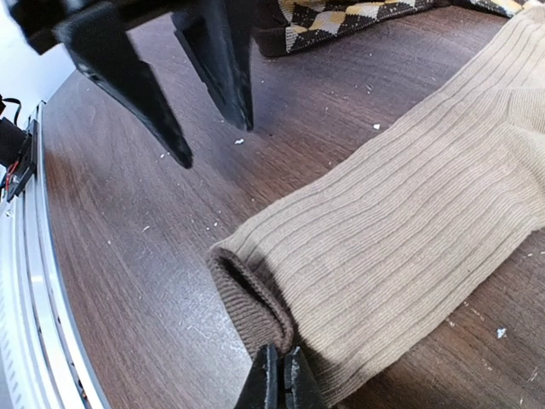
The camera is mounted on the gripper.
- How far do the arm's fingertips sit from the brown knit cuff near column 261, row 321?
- 1.5 centimeters
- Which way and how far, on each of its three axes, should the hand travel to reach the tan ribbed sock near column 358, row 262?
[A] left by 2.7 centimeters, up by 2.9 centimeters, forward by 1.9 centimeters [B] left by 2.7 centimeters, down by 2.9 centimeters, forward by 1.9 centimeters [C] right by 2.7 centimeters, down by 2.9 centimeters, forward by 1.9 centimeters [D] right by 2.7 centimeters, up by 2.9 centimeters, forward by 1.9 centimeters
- D
